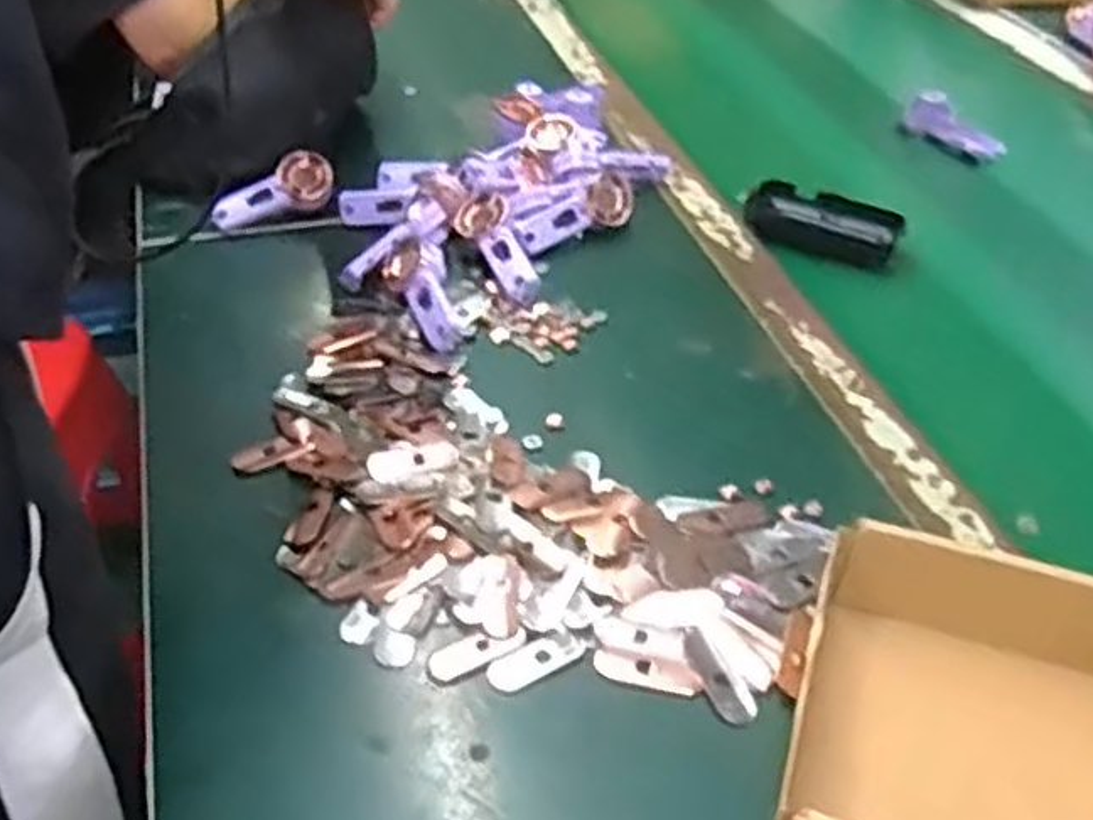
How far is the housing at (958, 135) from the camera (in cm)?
93.3
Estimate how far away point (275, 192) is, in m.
0.809
